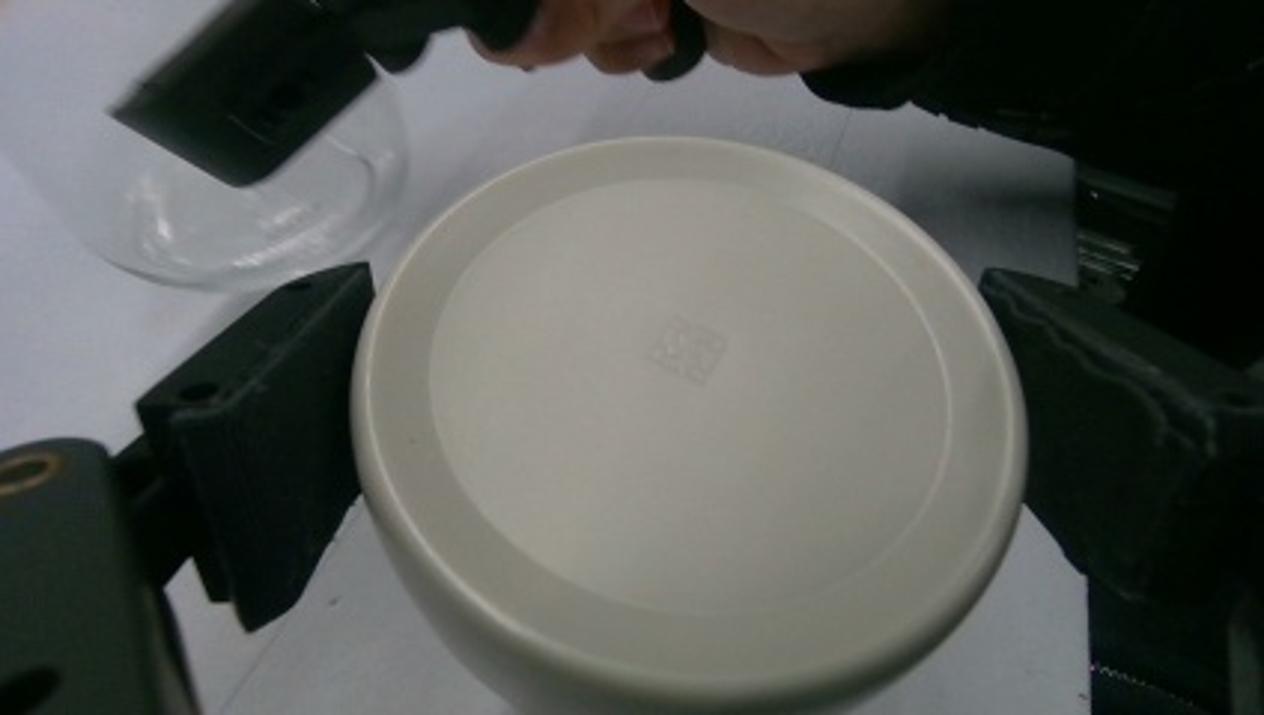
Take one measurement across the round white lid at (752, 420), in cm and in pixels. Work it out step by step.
Real size: about 7.4 cm
Edge pixels: (356, 420), (1021, 420)
Apparent size = 1021 - 356 = 665 px
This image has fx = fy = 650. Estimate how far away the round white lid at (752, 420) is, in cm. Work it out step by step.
Distance from the camera = focal length * real size / apparent size = 650 * 7.4 / 665 = 7.2 cm
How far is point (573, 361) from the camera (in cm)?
7.6
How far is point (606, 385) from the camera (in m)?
0.074
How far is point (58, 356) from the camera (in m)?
0.206
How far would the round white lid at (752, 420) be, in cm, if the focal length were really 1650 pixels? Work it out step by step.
Distance from the camera = focal length * real size / apparent size = 1650 * 7.4 / 665 = 18.4 cm
